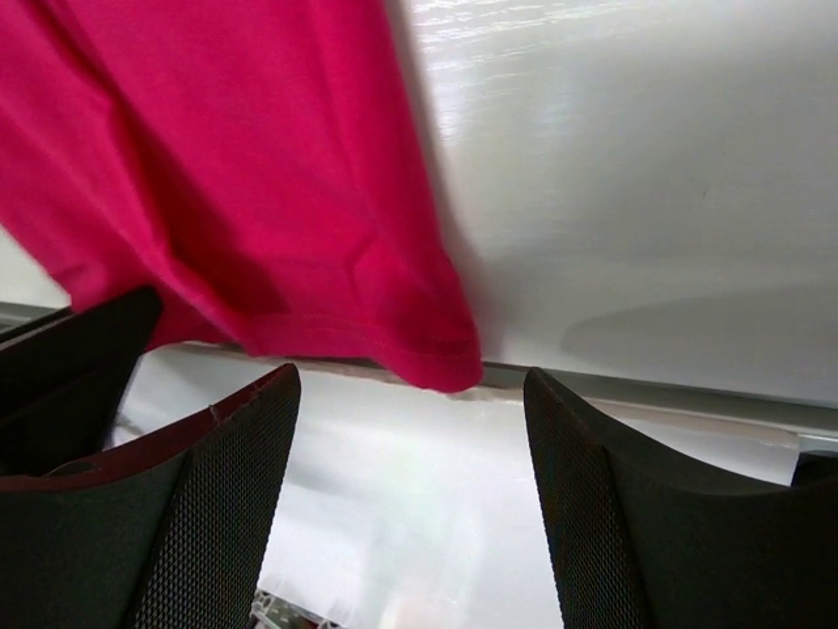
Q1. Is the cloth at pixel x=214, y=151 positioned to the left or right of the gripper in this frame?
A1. left

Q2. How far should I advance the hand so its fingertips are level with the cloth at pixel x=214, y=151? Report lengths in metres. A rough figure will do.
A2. 0.06

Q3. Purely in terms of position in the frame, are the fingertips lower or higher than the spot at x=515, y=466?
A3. higher

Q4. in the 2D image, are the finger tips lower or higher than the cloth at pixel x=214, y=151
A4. lower

